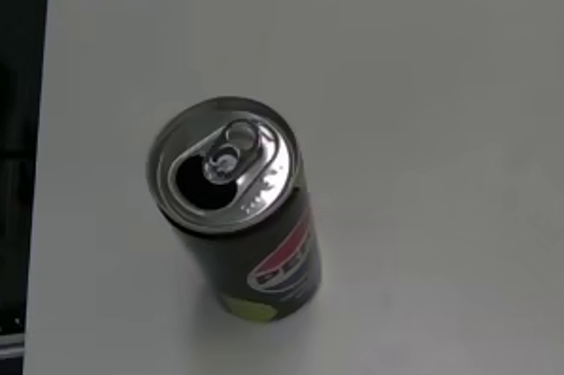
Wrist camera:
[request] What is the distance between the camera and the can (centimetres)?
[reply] 24.0
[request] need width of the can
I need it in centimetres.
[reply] 4.4
